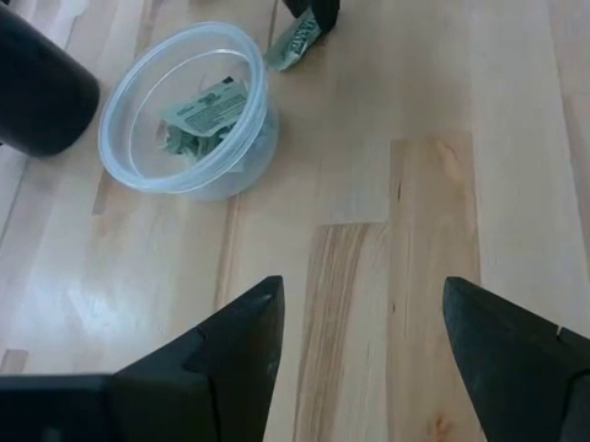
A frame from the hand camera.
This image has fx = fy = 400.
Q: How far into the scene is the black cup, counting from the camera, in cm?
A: Approximately 27.3 centimeters.
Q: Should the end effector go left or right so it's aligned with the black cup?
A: Left.
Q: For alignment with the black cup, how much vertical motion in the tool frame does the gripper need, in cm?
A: Up 5.0 centimeters.
